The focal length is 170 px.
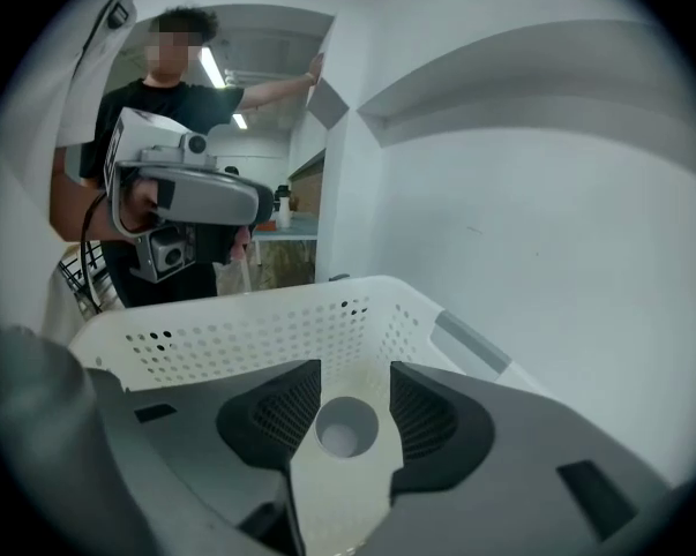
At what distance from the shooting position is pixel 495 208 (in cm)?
31.9

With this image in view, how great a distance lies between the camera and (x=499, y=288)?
0.337 meters

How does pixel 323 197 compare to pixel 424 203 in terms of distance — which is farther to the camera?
pixel 323 197

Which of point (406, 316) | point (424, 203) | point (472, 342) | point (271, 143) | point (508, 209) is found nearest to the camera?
point (472, 342)

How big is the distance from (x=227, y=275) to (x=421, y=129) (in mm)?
2366

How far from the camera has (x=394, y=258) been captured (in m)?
0.733

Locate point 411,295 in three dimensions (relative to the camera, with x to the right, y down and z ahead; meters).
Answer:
(0.077, 0.022, 0.203)

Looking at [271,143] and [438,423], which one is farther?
[271,143]

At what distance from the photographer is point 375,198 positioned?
0.827 meters

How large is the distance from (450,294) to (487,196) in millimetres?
292

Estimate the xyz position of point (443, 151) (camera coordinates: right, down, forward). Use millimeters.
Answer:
(290, -387, 421)

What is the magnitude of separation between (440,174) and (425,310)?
0.488 m

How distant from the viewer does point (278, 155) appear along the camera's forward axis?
173.70 inches

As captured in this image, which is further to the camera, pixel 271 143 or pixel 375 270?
pixel 271 143

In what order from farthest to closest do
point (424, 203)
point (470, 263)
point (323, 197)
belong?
point (323, 197) → point (424, 203) → point (470, 263)

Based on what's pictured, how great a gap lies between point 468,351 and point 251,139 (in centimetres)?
621.4

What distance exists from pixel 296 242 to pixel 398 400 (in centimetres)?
350.1

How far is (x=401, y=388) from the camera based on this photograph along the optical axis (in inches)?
3.68

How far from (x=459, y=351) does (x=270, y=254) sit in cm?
293.1

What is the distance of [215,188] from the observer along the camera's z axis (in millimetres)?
69

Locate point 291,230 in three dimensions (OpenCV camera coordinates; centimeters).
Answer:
(-45.0, -37.9, 132.7)

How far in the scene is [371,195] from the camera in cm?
82.7

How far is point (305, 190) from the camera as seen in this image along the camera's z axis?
2.706 metres
